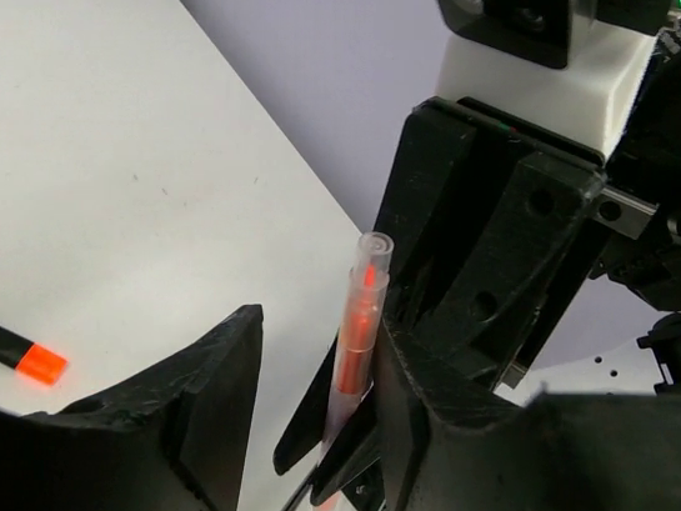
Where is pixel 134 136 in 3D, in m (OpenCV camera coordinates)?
(-0.260, -0.150, 0.616)

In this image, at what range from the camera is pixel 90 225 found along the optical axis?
0.524 meters

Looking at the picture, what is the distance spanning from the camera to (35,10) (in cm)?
61.3

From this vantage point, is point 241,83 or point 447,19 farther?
point 241,83

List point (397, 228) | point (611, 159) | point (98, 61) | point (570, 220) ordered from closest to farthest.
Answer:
point (570, 220) < point (397, 228) < point (611, 159) < point (98, 61)

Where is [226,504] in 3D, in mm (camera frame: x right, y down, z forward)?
(-25, 54, 104)

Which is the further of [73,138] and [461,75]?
[73,138]

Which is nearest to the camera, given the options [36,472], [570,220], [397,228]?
[36,472]

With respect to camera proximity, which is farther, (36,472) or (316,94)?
(316,94)

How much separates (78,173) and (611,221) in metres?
0.553

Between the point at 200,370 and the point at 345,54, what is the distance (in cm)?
73.1

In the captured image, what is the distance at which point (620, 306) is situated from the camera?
0.700 metres

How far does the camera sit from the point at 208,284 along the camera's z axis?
1.909 ft

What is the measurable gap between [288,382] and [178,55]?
512 mm

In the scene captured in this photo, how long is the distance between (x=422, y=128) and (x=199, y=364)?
0.310 ft

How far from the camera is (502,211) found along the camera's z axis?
5.47 inches

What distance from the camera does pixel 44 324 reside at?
1.474 feet

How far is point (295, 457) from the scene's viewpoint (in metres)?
0.156

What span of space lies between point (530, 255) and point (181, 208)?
539 millimetres

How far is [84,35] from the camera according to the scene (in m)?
0.643

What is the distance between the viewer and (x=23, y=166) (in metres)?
0.507

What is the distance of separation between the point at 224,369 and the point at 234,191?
0.602m

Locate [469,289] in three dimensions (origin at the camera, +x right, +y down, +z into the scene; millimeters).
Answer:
(38, 10, 146)
